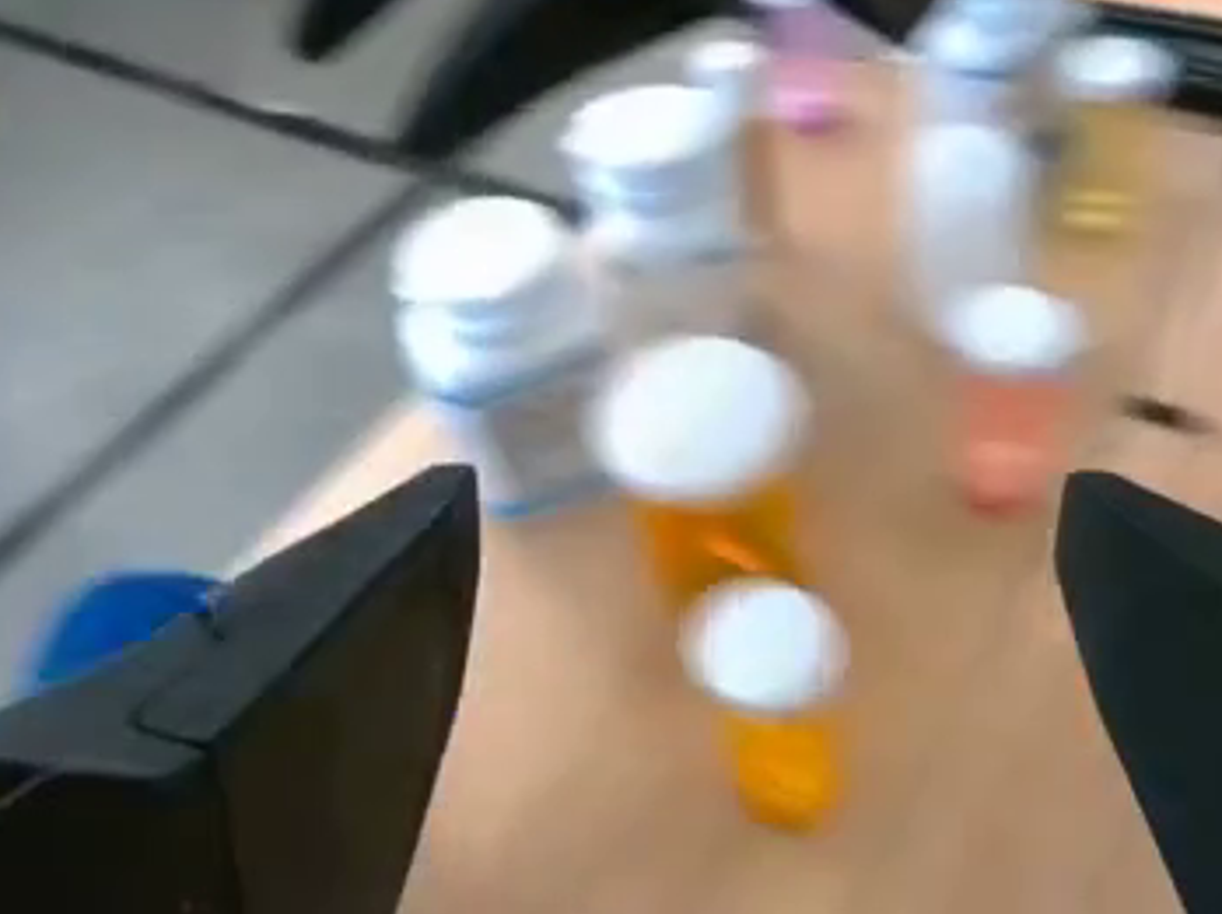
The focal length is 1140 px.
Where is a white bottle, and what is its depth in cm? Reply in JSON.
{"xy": [649, 145], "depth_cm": 30.4}
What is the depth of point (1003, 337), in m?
0.254
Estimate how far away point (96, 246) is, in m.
2.219
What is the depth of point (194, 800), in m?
0.054
